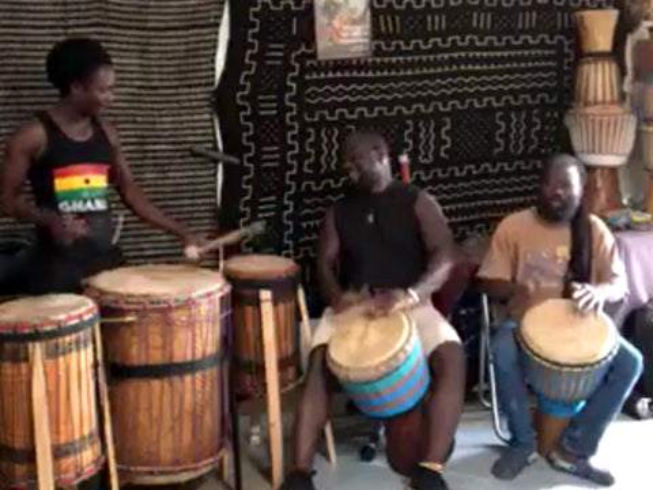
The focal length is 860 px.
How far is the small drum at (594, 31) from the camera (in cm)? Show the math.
Endpoints: (597, 9), (597, 53)
Actual span ~ 21.6 cm
Apparent span = 53 - 9 = 44 px
Depth = focal length * actual span / apparent span = 860 * 21.6 / 44 = 422.2 cm
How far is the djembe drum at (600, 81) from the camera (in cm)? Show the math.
Endpoints: (597, 55), (597, 105)
Actual span ~ 24.1 cm
Apparent span = 105 - 55 = 50 px
Depth = focal length * actual span / apparent span = 860 * 24.1 / 50 = 414.5 cm
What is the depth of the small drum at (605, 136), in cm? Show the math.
Endpoints: (564, 124), (637, 124)
Actual span ~ 35.1 cm
Apparent span = 637 - 564 = 73 px
Depth = focal length * actual span / apparent span = 860 * 35.1 / 73 = 413.5 cm
